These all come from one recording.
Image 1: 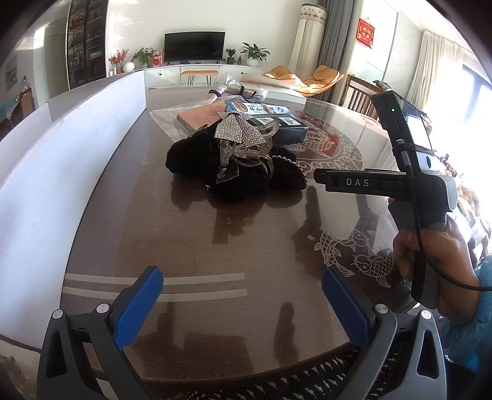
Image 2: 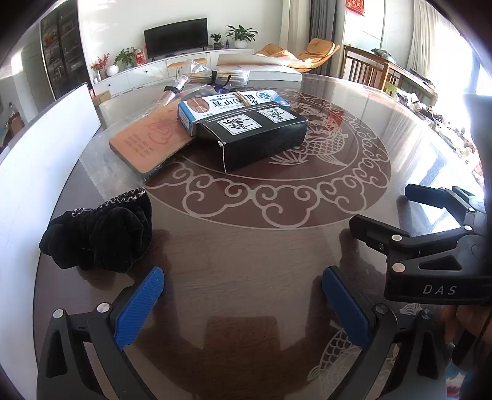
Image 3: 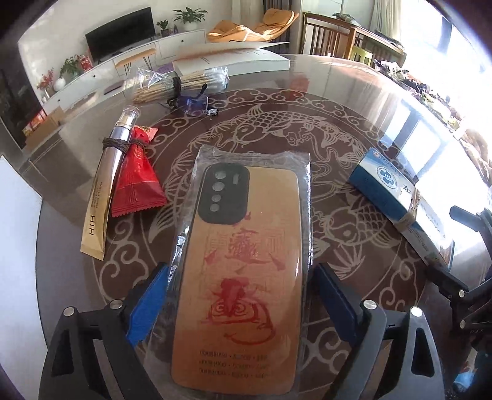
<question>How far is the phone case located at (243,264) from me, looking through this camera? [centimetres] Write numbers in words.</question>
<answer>Eleven centimetres.</answer>
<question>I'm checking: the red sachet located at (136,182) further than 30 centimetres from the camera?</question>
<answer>No.</answer>
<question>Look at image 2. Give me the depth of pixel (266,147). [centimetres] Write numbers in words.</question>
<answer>Seventeen centimetres.</answer>
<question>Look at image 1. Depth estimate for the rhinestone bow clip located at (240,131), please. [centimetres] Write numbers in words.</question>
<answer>Fourteen centimetres.</answer>
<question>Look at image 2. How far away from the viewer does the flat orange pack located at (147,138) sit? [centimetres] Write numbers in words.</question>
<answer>Seventeen centimetres.</answer>
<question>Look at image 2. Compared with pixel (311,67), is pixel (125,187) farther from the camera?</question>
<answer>No.</answer>
